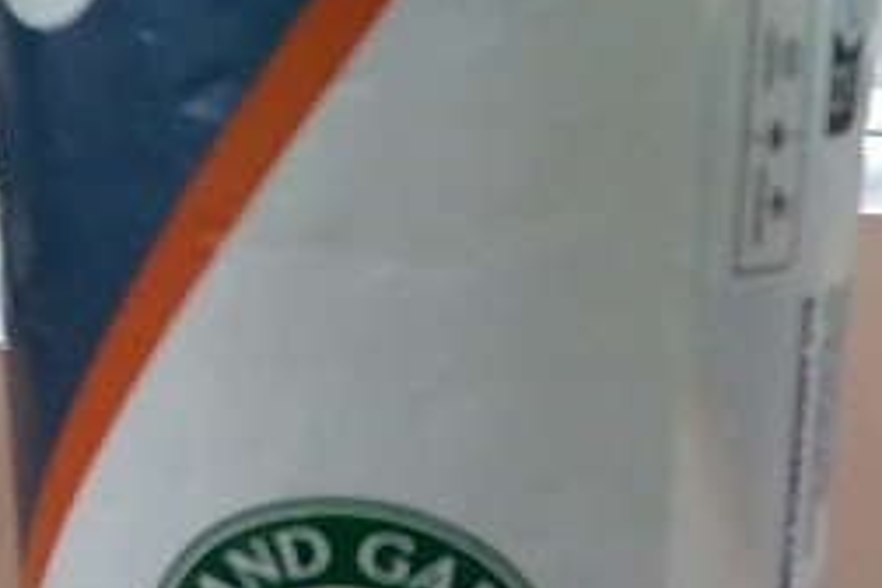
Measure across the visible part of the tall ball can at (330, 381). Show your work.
Real size ≈ 6.0 cm
Edge pixels: (12, 381), (841, 381)
Size in pixels = 841 - 12 = 829 px
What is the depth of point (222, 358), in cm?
8.8
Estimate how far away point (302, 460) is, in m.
0.089
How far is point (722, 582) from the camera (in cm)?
9.6
